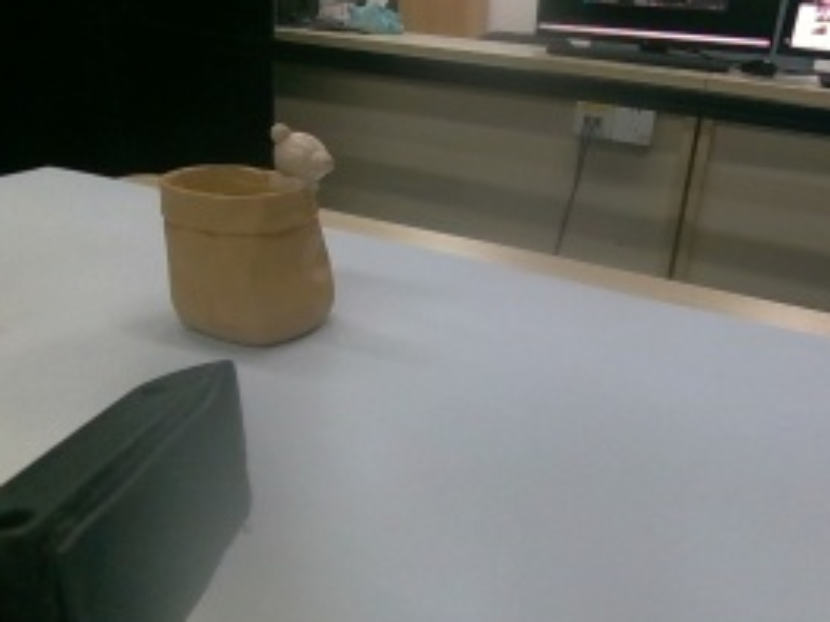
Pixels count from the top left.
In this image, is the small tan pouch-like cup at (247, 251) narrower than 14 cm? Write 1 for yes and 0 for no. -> 1
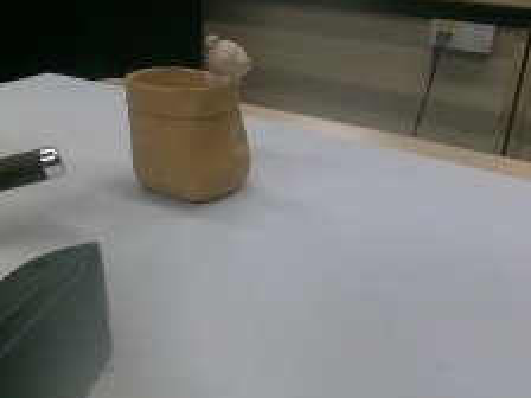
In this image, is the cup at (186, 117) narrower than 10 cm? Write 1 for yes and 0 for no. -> 1
